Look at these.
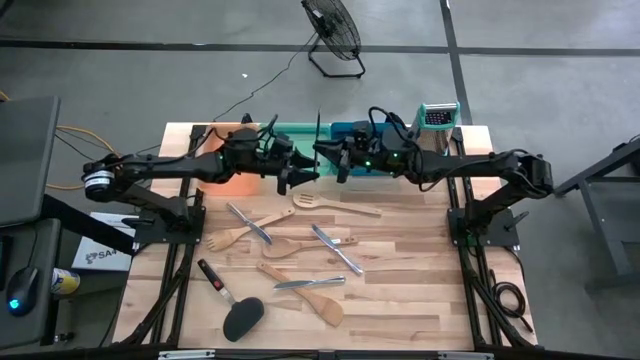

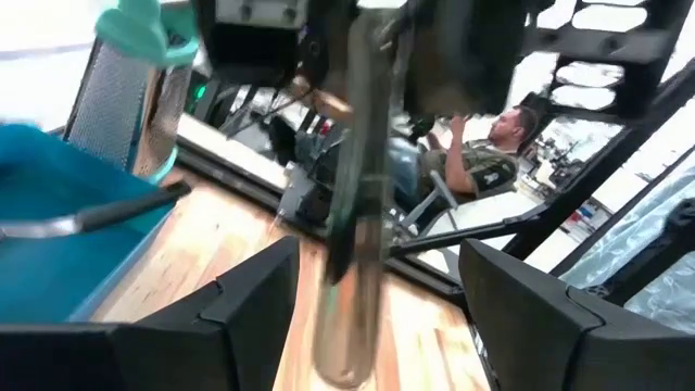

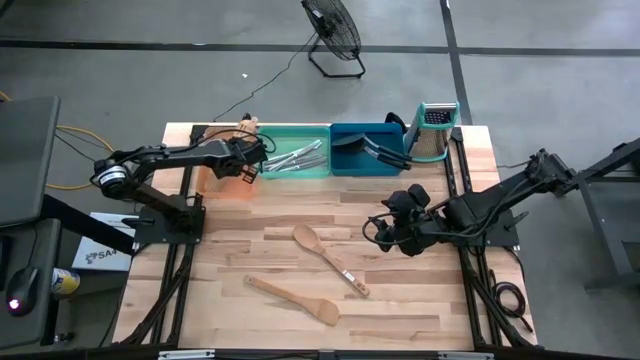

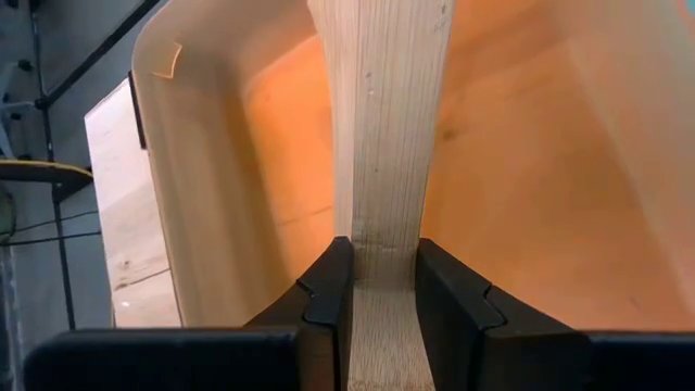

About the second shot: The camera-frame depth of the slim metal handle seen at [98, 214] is 34.5 cm.
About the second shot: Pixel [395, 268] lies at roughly 69.8 cm from the camera.
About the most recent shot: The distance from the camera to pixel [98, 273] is 189.0 cm.
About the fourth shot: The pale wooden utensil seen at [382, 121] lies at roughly 8.2 cm from the camera.
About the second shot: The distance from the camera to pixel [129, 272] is 38.5 cm.
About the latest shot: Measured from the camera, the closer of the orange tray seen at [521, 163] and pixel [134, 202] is the orange tray seen at [521, 163].
